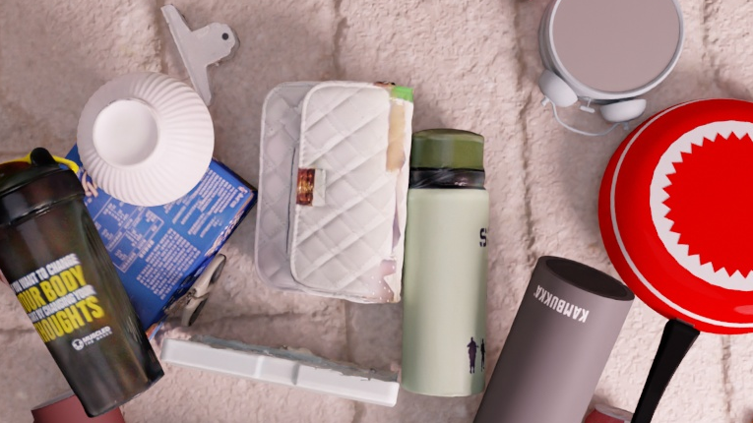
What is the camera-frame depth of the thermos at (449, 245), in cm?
80.6
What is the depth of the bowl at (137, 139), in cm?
76.1
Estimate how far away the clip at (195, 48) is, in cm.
83.8
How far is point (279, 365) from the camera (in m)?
0.764
